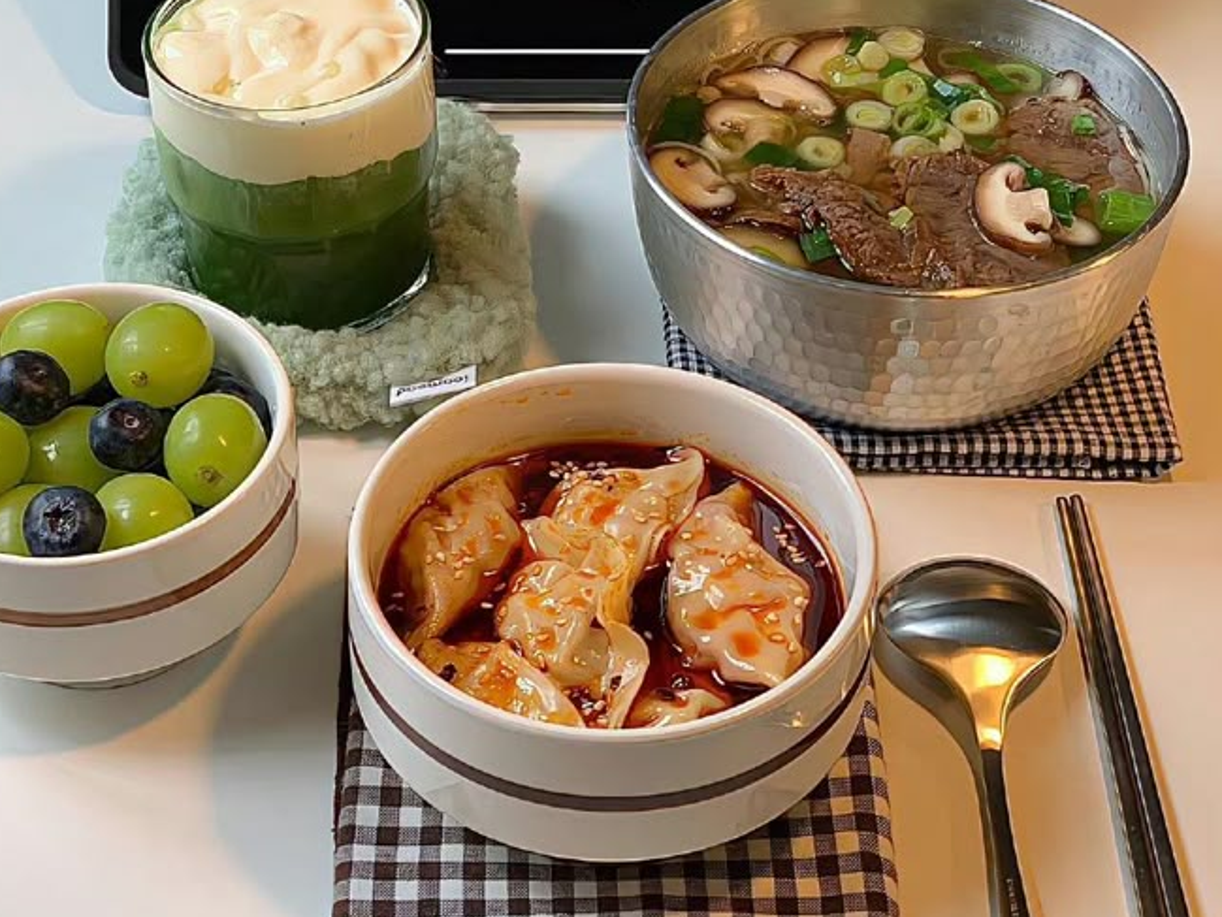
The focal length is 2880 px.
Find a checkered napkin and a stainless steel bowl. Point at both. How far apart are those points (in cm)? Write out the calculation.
Checkered napkin: pixel (614, 902), depth ≈ 70.5 cm
Stainless steel bowl: pixel (887, 322), depth ≈ 77.5 cm
Difference in the image plane ≈ 15.7 cm
Depth difference = 77.5 - 70.5 = 7.0 cm
Straight-line distance = sqrt(difference in the image plane^2 + depth difference^2) = sqrt(15.7^2 + 7.0^2) = 17.2 cm
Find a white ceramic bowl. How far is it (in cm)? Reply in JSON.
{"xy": [611, 763], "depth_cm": 67.5}
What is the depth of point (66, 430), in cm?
74.9
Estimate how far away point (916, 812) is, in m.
0.736
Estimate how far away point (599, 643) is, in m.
0.714
